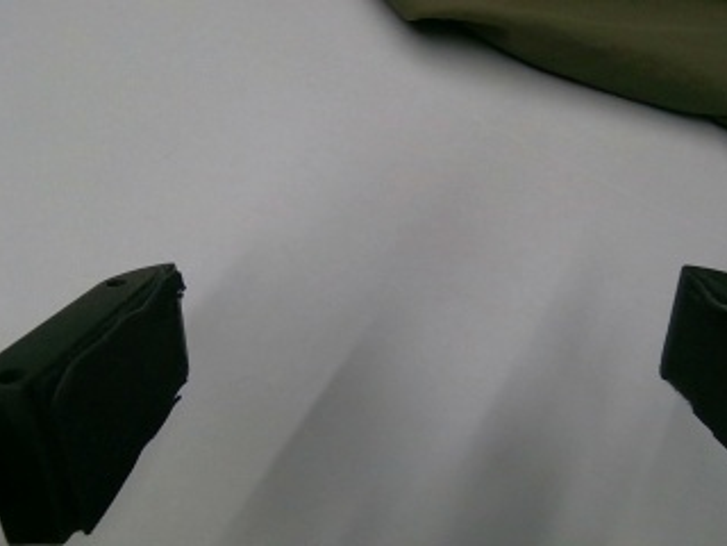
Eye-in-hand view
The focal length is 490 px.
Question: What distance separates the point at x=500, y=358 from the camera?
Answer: 13.6 centimetres from the camera.

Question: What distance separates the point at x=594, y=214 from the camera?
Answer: 15.5 centimetres from the camera.

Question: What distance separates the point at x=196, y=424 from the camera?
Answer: 13.3 centimetres from the camera.

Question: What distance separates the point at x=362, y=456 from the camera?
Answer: 12.7 centimetres from the camera.

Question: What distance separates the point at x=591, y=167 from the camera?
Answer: 16.3 centimetres from the camera.

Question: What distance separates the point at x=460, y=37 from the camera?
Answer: 19.4 centimetres from the camera.

